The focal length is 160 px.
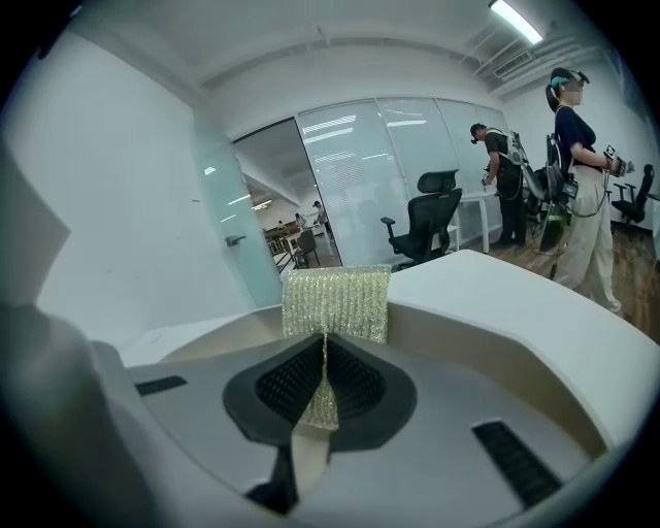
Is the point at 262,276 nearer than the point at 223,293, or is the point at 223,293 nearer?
the point at 223,293

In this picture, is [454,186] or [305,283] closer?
[305,283]

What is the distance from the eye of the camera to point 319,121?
1.615 m

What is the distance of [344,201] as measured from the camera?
1906 millimetres

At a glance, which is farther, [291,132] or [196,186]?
[291,132]

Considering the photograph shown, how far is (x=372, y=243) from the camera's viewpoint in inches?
81.34

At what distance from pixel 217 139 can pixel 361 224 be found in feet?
6.917

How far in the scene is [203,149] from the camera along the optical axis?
3.591 feet

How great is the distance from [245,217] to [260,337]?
1.906 m

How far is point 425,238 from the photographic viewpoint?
127.5 centimetres

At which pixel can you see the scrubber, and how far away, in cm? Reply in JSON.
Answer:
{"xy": [336, 302], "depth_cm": 11.8}

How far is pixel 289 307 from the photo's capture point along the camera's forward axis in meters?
0.120

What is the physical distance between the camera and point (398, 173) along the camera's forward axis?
182.0cm

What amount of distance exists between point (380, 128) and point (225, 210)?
2140 millimetres

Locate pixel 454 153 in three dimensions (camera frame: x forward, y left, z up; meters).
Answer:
(1.718, -1.931, 1.626)

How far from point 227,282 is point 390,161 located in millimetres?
2295

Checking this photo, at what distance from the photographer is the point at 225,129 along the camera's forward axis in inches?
60.18

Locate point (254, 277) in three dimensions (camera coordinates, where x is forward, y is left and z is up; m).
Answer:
(1.524, 0.770, -0.196)
